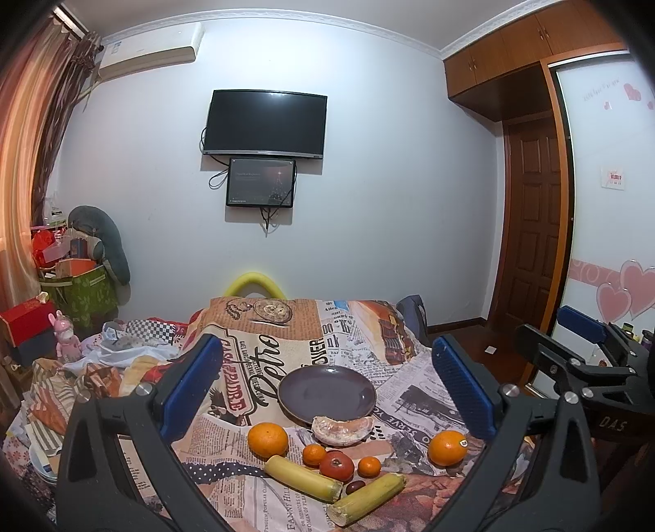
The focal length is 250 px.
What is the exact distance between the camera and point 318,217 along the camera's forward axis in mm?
1563

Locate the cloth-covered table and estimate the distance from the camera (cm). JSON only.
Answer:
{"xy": [254, 352], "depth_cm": 60.3}

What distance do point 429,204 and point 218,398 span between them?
1805 millimetres

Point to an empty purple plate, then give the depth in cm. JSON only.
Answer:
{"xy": [327, 394], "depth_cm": 46.5}

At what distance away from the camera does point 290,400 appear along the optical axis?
16.83 inches

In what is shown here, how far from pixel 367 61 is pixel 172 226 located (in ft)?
5.875

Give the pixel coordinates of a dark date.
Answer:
[354, 486]

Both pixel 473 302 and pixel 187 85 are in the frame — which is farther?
pixel 473 302

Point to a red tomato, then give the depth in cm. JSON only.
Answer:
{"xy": [336, 465], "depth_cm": 25.7}

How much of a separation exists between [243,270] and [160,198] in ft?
2.364

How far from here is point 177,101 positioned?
1.164 m

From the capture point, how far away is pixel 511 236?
1.802 meters

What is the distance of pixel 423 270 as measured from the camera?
1.847 m

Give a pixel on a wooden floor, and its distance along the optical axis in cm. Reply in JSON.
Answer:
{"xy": [501, 364], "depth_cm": 145.8}

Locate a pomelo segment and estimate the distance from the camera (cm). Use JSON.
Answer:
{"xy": [343, 430], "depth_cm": 34.7}

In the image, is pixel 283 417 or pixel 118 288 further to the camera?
pixel 118 288

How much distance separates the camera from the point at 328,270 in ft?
5.409

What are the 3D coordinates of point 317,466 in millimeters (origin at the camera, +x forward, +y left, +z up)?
(283, 16, -299)

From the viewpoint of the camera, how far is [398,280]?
180.3 cm

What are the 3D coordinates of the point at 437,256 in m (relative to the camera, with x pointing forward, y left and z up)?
(1.859, -0.863, 0.060)

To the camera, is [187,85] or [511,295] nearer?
[187,85]

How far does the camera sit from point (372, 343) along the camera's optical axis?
2.224ft

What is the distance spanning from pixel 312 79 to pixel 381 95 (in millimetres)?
509
